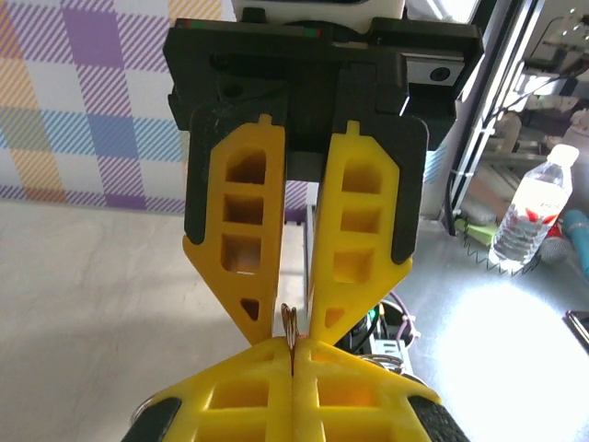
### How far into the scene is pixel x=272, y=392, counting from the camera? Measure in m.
Close to 0.067 m.

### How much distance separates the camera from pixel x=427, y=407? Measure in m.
Approximately 0.060 m.

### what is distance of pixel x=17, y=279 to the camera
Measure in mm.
Estimated at 544 mm.

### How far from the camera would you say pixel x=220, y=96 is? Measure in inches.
Depth: 4.3 in.

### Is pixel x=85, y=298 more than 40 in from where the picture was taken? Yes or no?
No.

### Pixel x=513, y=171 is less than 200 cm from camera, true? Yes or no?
Yes.

